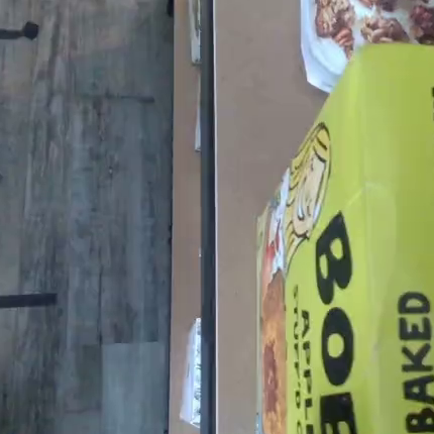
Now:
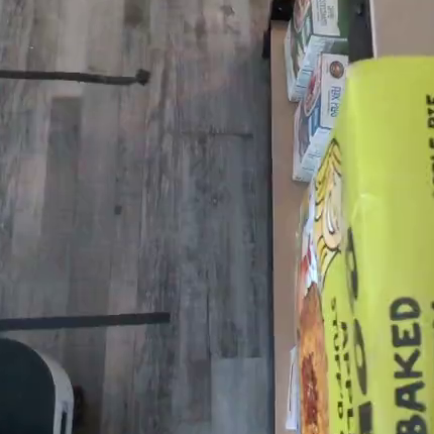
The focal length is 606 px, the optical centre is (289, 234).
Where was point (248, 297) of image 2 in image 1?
[146, 276]
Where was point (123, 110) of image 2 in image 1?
[7, 67]
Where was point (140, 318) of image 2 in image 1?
[22, 300]
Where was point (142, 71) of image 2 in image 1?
[30, 24]
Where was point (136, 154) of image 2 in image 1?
[21, 117]
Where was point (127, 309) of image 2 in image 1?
[7, 289]
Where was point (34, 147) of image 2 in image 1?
out of view
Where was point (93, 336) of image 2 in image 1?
out of view
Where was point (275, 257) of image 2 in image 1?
[173, 234]
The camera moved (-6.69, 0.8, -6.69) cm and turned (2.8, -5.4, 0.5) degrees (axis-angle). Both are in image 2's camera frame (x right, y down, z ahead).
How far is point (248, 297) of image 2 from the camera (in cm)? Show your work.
Match in image 1: (146, 276)
Lens distortion: small
With the camera's turn undone = (146, 276) rotated by (-2.8, 5.4, -0.5) degrees = (205, 306)
Disparity in x = 205 - 248 = -43 px
Pixels from centre = 205 - 289 = -84 px
Depth = (focal length * move right - pixels from centre * move ahead) / disparity = (606 * (-6.69) - (-84) * (-6.69)) / (-43) = (-4054.14 - 561.96) / (-43) = -4616.1 / (-43) = 107.4 cm
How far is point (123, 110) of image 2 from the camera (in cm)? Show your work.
Match in image 1: (7, 67)
Lens distortion: small
With the camera's turn undone = (7, 67) rotated by (-2.8, 5.4, -0.5) degrees = (75, 106)
Disparity in x = 75 - 123 = -48 px
Pixels from centre = 75 - 289 = -214 px
Depth = (focal length * move right - pixels from centre * move ahead) / disparity = (606 * (-6.69) - (-214) * (-6.69)) / (-48) = (-4054.14 - 1431.66) / (-48) = -5485.8 / (-48) = 114.3 cm
